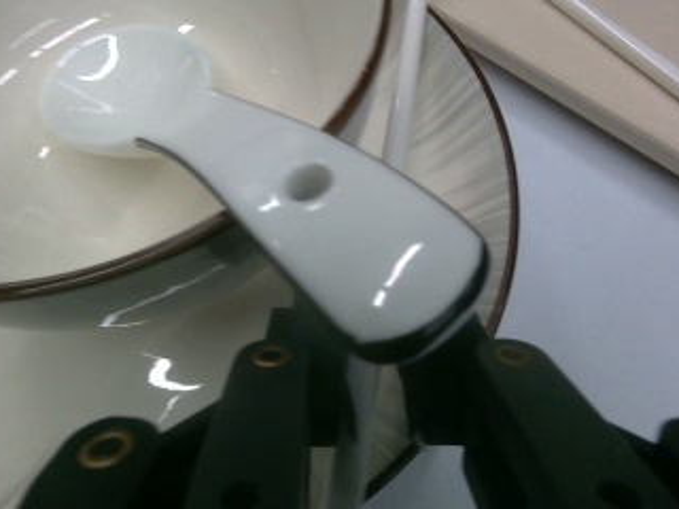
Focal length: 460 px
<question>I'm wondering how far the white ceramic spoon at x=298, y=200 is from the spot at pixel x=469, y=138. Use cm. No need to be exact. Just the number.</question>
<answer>9</answer>
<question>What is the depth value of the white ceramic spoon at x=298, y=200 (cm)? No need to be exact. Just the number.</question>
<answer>5</answer>
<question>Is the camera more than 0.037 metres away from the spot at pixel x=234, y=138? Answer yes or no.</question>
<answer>yes</answer>
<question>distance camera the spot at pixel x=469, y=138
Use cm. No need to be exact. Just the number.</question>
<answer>13</answer>
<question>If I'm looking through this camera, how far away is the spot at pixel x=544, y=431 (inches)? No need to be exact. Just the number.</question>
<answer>2</answer>
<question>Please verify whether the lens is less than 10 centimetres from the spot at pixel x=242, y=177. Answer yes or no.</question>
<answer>yes</answer>
